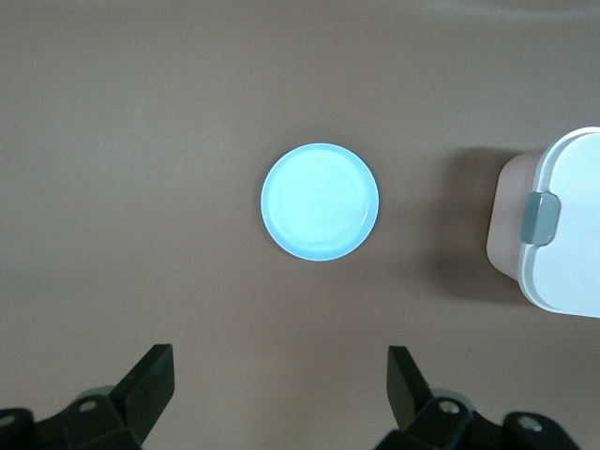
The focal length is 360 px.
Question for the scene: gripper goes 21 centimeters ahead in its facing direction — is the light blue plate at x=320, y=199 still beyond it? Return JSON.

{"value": true}

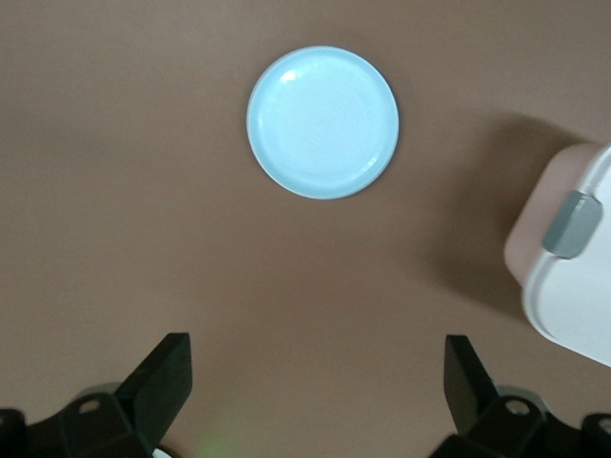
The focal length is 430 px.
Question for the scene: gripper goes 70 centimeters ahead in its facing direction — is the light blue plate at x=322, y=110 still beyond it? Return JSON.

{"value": false}

